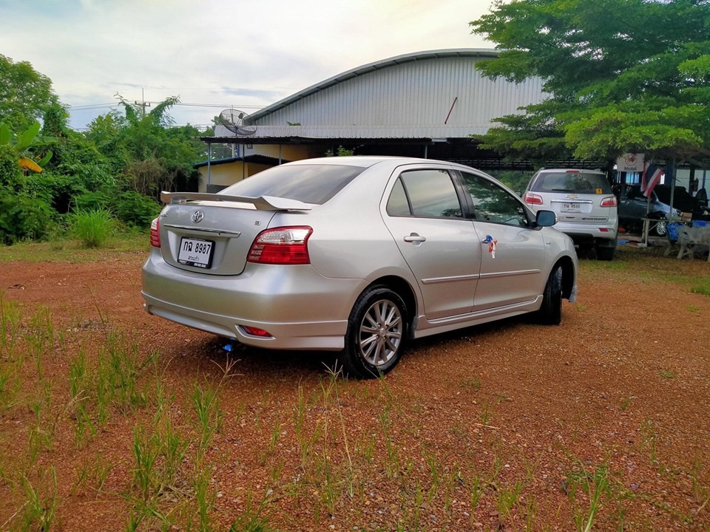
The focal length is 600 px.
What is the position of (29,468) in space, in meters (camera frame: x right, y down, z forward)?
(-1.48, 0.92, 2.74)

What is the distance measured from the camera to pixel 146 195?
2086 centimetres

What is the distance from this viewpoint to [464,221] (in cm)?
493

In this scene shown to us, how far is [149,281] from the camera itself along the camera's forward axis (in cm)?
426

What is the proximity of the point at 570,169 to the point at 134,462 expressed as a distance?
10854 millimetres

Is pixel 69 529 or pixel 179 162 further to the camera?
pixel 179 162

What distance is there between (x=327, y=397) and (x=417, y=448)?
591 millimetres

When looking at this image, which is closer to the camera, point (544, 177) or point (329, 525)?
point (329, 525)

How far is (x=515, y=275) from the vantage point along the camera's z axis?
5.41 meters

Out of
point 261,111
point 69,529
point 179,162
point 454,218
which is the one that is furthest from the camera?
point 261,111

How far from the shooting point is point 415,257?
433cm

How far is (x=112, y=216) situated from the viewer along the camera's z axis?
1520cm

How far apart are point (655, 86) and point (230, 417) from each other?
39.7 feet

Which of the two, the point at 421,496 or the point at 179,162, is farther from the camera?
the point at 179,162

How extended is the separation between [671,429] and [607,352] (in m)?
1.64

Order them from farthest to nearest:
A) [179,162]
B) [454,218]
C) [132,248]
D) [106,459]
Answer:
[179,162]
[132,248]
[454,218]
[106,459]

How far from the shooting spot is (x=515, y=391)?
4.08 meters

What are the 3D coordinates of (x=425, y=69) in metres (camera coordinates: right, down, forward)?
(3.26, -9.11, 27.88)

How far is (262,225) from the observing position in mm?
3672

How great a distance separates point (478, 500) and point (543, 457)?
0.61 metres

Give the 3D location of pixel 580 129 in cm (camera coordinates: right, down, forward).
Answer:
(416, -252, 1114)

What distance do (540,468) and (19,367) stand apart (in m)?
3.29

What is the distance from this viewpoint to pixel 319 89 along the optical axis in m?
30.0
